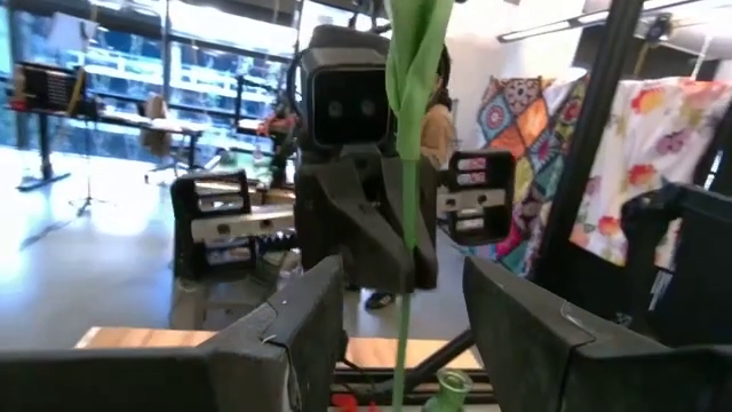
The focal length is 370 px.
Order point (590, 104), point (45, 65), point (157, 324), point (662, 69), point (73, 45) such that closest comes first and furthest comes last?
point (590, 104)
point (157, 324)
point (45, 65)
point (73, 45)
point (662, 69)

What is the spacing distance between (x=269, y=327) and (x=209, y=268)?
13.2 centimetres

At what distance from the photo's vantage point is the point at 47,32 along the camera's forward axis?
365.3 centimetres

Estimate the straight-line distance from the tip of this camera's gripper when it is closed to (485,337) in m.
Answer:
0.029

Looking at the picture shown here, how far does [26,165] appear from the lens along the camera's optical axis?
12.100 feet

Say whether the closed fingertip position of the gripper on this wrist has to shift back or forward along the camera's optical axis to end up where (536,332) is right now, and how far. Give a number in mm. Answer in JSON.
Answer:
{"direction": "back", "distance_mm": 42}

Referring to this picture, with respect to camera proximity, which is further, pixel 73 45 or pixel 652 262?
pixel 73 45

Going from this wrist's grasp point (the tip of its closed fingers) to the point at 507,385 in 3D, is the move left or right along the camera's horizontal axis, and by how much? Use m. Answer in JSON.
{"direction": "right", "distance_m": 0.020}

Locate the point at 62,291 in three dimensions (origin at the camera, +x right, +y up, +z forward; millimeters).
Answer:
(-1805, -479, 2150)

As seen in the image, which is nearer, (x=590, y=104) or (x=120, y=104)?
(x=590, y=104)

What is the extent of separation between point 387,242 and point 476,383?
67.5 cm

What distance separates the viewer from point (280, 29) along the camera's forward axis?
4269mm

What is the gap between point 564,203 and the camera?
58.5cm

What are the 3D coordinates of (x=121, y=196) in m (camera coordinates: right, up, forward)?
(-2.550, 0.136, 3.775)

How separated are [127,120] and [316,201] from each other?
13.748ft

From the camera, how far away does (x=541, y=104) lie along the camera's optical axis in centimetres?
287.6

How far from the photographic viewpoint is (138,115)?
12.583 ft

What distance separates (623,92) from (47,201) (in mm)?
4585

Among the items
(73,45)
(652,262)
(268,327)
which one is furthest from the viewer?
(73,45)

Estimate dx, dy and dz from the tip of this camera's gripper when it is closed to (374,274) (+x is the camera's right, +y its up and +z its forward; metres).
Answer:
(-0.008, -0.008, 0.044)

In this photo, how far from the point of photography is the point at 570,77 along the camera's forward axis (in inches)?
105.46

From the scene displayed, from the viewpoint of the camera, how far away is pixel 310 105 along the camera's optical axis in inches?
7.66

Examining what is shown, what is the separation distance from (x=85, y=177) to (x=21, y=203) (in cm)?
72.5

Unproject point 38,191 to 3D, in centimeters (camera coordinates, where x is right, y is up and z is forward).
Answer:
(-311.8, 16.8, 344.6)

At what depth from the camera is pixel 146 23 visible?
3.883 meters

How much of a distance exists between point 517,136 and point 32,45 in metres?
4.792

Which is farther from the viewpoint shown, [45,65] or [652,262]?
[45,65]
